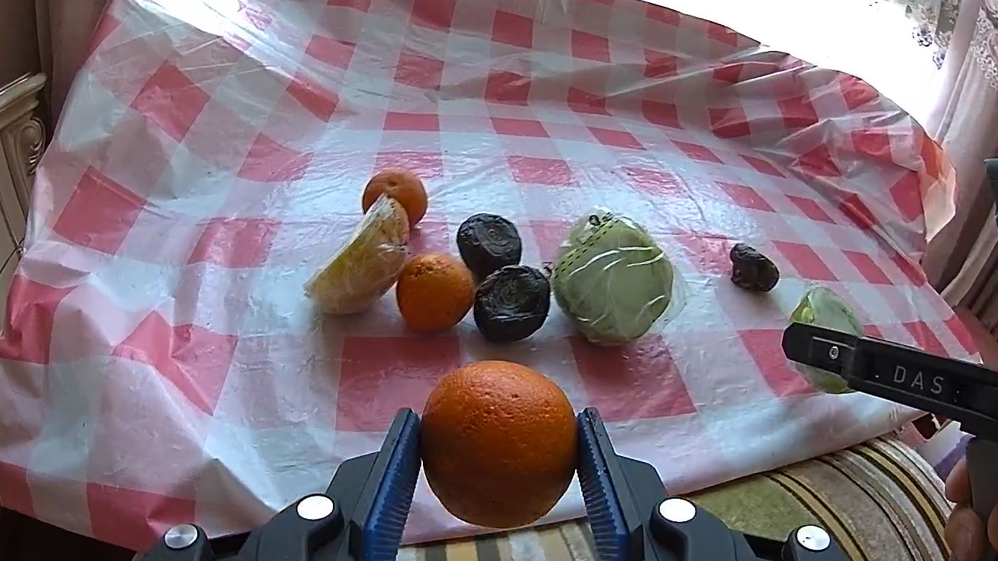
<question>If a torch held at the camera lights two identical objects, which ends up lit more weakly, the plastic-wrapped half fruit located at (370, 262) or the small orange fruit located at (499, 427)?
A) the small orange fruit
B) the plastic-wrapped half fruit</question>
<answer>B) the plastic-wrapped half fruit</answer>
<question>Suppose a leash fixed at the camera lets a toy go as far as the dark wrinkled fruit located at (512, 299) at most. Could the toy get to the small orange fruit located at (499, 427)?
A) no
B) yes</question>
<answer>B) yes</answer>
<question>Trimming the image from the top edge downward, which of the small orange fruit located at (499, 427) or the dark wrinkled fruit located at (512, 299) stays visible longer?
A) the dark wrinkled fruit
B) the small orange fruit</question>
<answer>B) the small orange fruit</answer>
